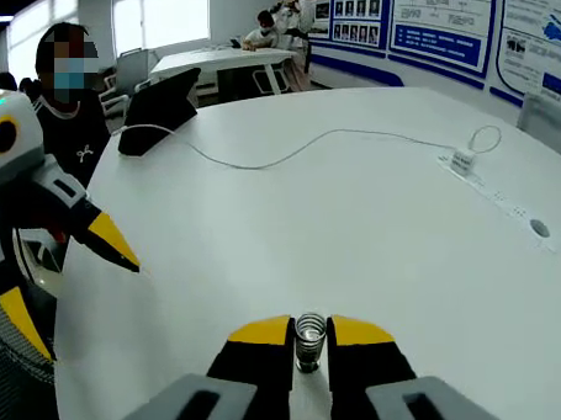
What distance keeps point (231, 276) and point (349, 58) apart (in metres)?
3.450

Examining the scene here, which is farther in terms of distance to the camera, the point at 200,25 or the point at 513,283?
the point at 200,25

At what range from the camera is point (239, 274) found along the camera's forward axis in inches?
9.01

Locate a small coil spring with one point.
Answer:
(310, 349)

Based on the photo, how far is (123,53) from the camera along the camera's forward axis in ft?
9.948

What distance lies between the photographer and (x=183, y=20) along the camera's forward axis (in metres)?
3.184

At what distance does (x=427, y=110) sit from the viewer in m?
0.606

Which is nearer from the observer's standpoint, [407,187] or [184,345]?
[184,345]

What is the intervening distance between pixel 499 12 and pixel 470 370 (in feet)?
7.516

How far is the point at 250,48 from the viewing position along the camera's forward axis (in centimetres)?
209.6

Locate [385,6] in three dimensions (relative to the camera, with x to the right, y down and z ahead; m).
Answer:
(1.046, -2.159, 1.959)

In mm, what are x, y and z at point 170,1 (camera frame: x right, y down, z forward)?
(-1912, -3265, 2902)

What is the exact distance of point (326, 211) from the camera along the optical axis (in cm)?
29.2

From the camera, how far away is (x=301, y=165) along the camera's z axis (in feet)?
1.220

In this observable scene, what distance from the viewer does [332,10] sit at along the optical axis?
107.74 inches

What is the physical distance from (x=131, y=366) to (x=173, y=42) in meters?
4.607

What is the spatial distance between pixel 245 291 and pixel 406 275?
0.145m

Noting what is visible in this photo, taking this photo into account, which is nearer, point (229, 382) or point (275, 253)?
point (229, 382)
